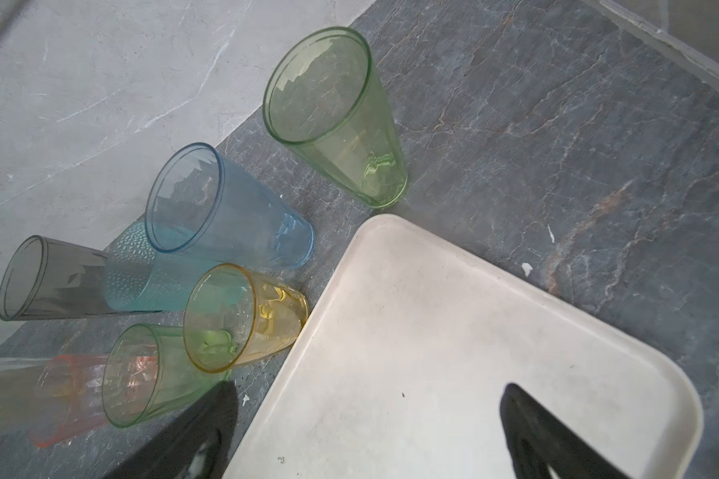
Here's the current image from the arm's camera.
Along the tool axis, the tray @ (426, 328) sits beyond the tool tip by 12.5cm.
Taken left-right from the claw, the tray is located 4.9cm to the right.
